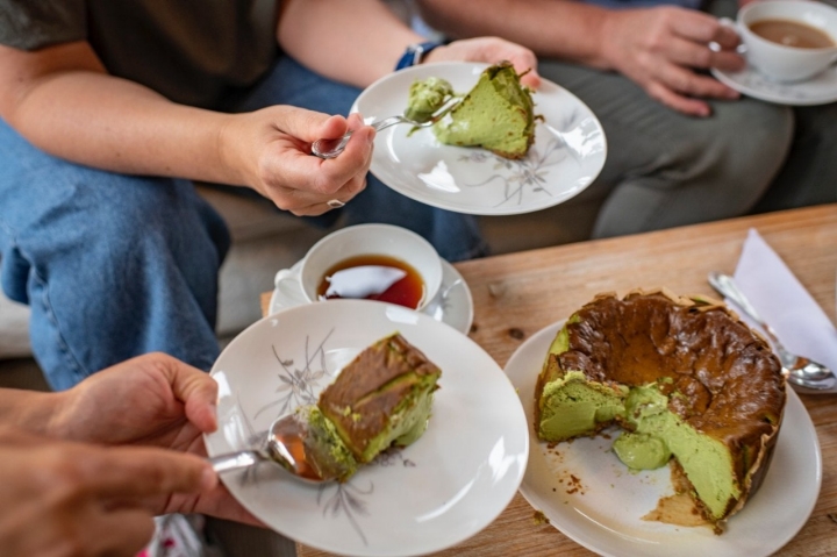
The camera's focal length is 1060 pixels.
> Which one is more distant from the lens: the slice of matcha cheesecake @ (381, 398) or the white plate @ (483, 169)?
the white plate
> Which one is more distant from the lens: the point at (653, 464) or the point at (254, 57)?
the point at (254, 57)
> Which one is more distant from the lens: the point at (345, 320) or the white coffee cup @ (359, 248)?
the white coffee cup @ (359, 248)
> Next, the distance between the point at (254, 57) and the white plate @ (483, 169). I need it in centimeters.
29.5cm
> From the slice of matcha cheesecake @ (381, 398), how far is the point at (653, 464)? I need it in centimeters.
19.4cm
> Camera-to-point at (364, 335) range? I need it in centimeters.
67.3cm
